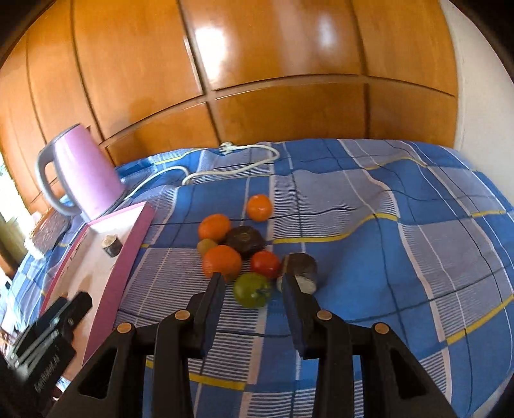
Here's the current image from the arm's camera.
Question: If the robot kept only the right half of the image, would the part of the blue checked cloth at (407,232) still be visible?
Answer: Yes

Question: To protect a centred gripper from the blue checked cloth at (407,232), on which side should a bumper pad go, right or left?
Answer: Right

